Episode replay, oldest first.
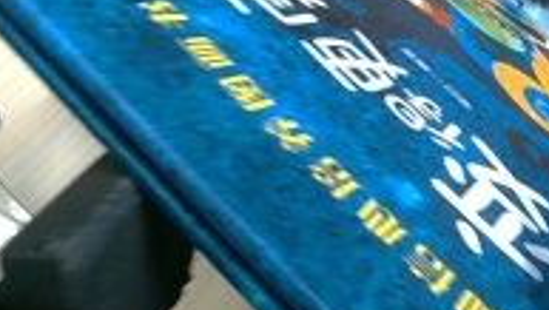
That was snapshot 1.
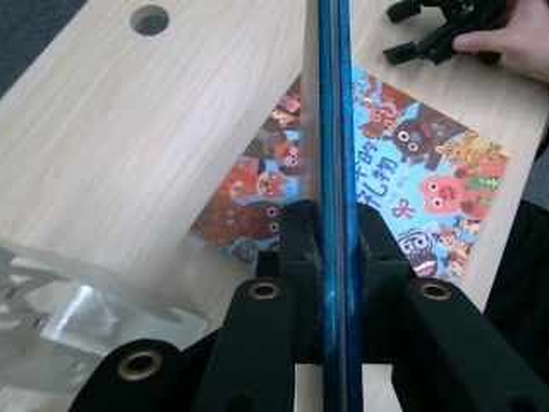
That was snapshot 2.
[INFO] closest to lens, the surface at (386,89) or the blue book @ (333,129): the blue book @ (333,129)
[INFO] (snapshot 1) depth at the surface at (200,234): 74 millimeters
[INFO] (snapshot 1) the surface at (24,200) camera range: 291 millimeters
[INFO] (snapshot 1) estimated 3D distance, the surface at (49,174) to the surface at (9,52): 71 millimeters
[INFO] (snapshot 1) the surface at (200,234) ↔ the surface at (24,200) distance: 239 millimeters
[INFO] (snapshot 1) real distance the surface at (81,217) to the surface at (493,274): 57 millimeters
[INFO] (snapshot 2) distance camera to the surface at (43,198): 419 millimeters
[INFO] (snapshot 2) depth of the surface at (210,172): 431 millimeters
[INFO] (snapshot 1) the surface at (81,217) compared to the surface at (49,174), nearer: the surface at (81,217)
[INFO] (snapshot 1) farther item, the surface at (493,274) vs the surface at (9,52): the surface at (9,52)
